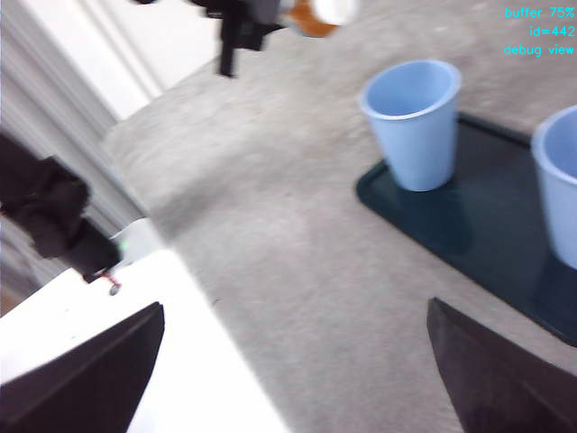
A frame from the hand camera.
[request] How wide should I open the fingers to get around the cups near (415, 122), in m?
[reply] 0.081 meters
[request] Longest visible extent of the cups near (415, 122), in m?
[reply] 0.125 meters
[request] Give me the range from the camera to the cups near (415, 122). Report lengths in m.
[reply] 0.343 meters
